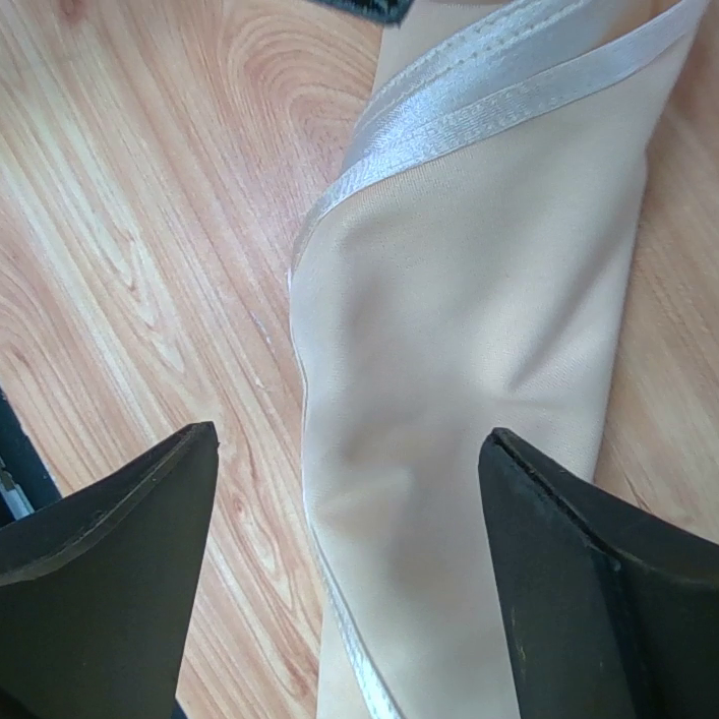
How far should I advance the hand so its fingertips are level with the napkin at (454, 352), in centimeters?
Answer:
Approximately 4.8 centimeters
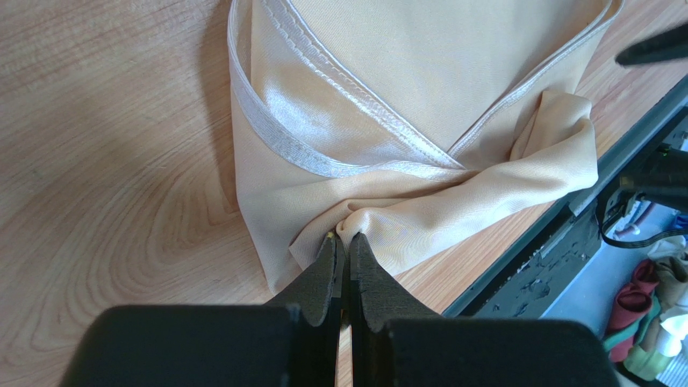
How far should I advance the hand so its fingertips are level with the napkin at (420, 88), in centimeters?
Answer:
Approximately 5.6 centimeters
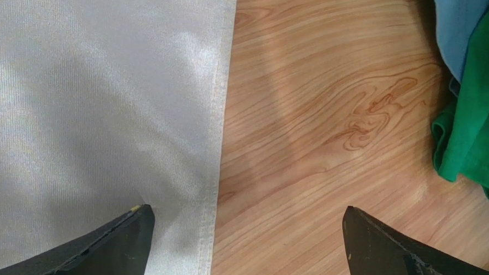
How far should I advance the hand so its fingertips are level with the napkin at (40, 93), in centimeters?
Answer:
Approximately 1.9 centimeters
